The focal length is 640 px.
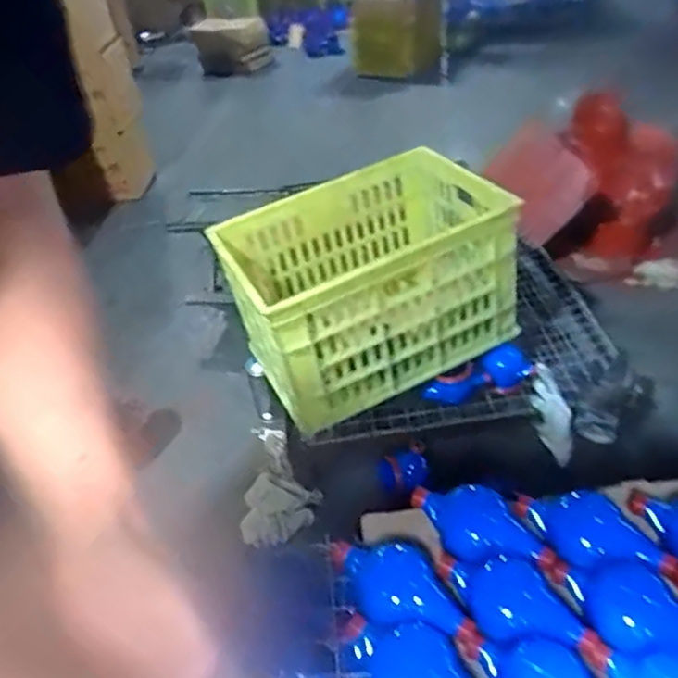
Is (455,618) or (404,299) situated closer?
(455,618)

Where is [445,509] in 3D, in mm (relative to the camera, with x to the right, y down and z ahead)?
(120, 191, 715)

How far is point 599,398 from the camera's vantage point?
1207 mm

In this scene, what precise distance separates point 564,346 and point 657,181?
72.7 cm

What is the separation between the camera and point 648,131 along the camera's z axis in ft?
5.824

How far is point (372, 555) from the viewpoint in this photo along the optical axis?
674 millimetres

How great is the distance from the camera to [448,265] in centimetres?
113.0

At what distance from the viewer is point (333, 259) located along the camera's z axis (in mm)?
1416

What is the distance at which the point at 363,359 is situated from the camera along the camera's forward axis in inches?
46.53

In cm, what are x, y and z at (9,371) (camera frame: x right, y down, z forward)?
(-17.6, 1.8, 34.1)

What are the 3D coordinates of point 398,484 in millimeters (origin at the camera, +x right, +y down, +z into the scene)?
(111, 272, 1193)

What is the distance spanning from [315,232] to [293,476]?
0.520m

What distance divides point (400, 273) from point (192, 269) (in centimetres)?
104.0

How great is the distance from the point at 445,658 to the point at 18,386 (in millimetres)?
469

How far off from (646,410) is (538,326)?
28.2cm

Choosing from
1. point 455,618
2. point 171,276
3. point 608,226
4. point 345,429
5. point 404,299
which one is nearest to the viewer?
point 455,618

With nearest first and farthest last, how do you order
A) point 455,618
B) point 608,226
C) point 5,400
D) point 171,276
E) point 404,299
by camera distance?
point 5,400, point 455,618, point 404,299, point 608,226, point 171,276

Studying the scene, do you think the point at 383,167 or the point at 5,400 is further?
the point at 383,167

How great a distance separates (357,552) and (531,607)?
184mm

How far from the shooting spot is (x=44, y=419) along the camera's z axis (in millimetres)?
341

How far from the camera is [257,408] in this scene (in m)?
1.546

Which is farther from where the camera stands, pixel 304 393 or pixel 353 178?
pixel 353 178

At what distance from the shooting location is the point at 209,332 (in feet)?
6.079
